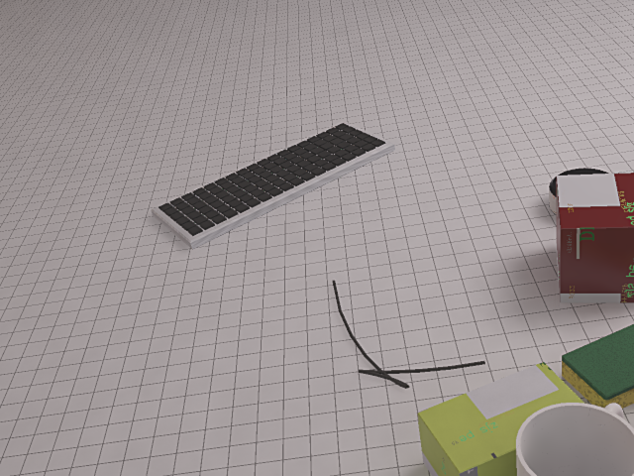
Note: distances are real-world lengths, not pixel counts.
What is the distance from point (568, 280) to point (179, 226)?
53.3 cm

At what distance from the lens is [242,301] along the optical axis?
0.962 m

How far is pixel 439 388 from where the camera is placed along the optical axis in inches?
31.03

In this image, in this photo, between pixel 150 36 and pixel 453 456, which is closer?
pixel 453 456

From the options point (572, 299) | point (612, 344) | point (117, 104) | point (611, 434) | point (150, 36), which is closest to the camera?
point (611, 434)

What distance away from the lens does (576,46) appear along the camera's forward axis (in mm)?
1457

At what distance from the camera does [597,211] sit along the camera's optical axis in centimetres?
82.8

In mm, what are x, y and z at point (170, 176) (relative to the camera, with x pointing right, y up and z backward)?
(-235, 100, -1280)

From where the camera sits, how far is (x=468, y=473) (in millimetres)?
623

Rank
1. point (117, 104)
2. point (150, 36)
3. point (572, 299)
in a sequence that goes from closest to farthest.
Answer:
point (572, 299)
point (117, 104)
point (150, 36)

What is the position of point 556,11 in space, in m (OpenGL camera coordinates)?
(0.489, 0.462, -1.625)

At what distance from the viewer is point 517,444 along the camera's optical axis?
1.926ft

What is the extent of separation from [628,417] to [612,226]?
0.193 meters

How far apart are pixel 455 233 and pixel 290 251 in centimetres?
21.3

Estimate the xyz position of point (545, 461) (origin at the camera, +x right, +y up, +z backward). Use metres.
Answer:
(0.184, -0.180, -0.641)

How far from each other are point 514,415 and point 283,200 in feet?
1.837

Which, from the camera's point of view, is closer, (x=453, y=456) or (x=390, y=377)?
(x=453, y=456)

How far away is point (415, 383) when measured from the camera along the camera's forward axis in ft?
2.623

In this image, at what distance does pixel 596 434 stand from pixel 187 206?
0.697 metres

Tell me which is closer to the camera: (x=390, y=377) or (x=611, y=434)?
(x=611, y=434)

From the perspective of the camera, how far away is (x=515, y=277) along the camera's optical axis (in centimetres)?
91.7

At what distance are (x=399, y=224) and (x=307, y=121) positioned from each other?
39.0 centimetres

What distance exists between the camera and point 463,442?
64.3cm
